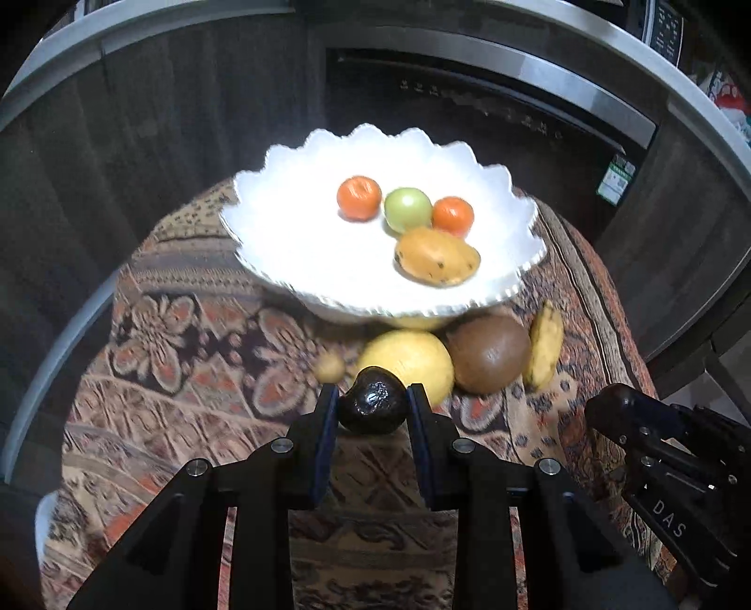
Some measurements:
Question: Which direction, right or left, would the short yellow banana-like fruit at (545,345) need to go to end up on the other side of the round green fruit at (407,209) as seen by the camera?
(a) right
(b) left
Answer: (b) left

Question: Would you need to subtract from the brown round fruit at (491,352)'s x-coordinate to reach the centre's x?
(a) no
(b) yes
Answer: (b) yes

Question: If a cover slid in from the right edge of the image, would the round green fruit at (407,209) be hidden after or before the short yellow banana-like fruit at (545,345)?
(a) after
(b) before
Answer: (a) after

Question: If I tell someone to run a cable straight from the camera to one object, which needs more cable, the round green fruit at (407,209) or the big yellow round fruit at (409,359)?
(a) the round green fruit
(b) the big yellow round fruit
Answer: (a) the round green fruit

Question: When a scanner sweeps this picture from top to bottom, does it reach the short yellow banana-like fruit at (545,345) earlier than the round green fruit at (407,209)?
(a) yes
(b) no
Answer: (b) no

